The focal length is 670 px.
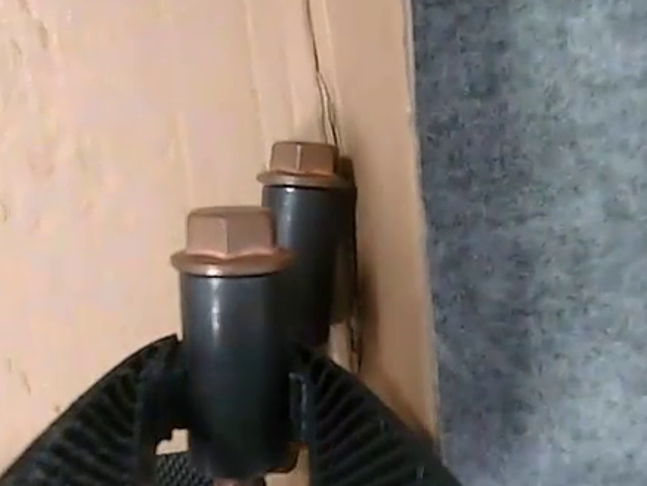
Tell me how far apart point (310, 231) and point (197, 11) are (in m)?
0.06

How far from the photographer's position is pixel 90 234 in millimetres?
153

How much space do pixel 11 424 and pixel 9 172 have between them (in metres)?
0.06

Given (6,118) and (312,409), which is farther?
(6,118)

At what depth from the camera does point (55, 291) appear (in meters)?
0.15

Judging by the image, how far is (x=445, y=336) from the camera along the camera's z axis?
0.16 m

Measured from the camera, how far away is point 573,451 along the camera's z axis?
0.16 m

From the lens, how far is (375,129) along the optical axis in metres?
0.14

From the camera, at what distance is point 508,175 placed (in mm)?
155

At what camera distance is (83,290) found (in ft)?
0.51

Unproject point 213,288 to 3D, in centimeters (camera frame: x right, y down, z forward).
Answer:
(-1.9, 0.8, 11.2)

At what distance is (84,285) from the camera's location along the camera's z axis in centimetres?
15.4

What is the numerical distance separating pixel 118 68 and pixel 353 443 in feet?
0.33

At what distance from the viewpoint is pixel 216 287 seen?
11.2 cm

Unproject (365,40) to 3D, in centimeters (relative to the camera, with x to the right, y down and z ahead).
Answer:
(0.8, -4.0, 13.7)

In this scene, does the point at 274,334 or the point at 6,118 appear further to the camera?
the point at 6,118

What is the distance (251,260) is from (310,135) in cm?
4.9

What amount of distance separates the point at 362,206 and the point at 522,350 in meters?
0.05

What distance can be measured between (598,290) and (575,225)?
16mm

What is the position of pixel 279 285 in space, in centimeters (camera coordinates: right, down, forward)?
(-0.8, 0.7, 11.6)

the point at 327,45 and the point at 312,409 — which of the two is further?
the point at 327,45
